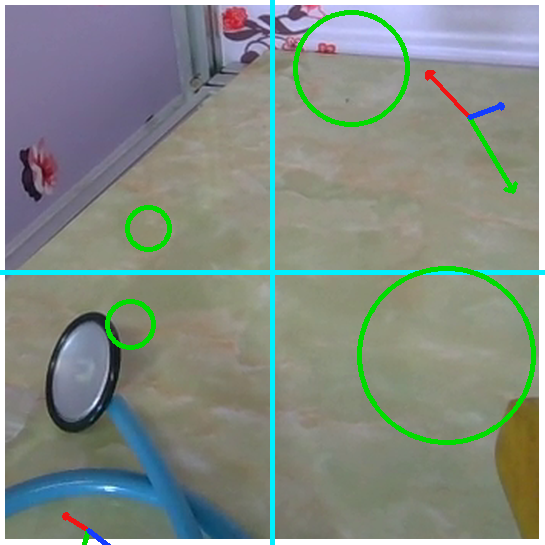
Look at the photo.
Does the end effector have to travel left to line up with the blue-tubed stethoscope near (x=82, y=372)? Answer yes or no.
Yes.
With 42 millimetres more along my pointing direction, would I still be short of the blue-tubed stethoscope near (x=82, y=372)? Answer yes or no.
Yes.
